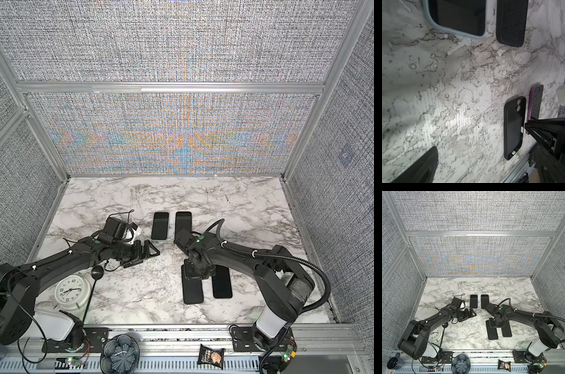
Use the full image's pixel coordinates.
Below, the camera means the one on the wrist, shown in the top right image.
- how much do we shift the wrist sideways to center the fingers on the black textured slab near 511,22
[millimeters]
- 46 mm to the right
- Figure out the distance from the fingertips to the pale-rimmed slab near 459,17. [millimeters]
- 135 mm
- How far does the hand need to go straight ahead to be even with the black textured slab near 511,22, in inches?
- 5.6 in
